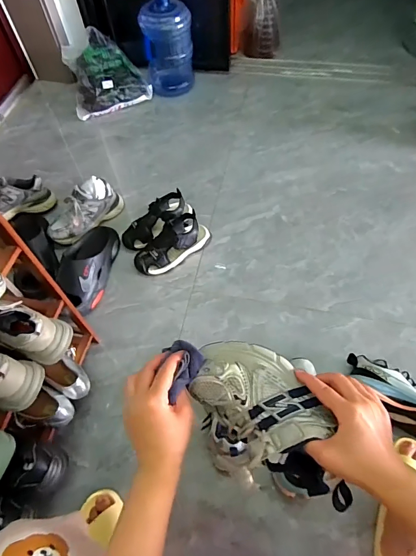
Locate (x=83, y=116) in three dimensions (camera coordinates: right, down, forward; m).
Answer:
(-0.478, -0.621, 1.376)

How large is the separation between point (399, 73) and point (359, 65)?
6.78 inches

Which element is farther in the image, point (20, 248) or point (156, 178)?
point (156, 178)

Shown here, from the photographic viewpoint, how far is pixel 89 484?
2.536 ft

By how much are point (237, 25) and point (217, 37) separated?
0.326 ft

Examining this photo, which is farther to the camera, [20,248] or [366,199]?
[366,199]

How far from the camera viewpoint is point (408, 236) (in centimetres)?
104.1

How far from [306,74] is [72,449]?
163.9 cm

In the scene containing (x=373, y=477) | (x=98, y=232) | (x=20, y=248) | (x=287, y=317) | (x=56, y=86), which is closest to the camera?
(x=373, y=477)

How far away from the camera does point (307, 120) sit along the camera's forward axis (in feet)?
4.326

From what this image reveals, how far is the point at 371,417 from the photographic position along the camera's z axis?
37.6 centimetres

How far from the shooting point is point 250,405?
410 millimetres

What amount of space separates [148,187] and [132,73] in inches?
20.44

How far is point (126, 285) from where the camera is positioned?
100.6cm

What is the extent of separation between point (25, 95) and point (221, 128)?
2.854 feet

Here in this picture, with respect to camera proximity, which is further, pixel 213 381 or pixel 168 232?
pixel 168 232

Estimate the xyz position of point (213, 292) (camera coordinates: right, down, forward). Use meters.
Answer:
(0.015, 0.041, 1.012)

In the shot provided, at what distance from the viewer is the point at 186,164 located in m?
1.173

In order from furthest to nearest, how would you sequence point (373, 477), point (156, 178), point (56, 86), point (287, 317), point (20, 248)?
point (56, 86), point (156, 178), point (287, 317), point (20, 248), point (373, 477)

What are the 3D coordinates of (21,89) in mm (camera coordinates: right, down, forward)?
(-773, -783, 1484)

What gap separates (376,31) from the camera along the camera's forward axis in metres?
1.562

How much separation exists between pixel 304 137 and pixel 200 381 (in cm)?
107.5

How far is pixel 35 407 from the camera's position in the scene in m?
0.757
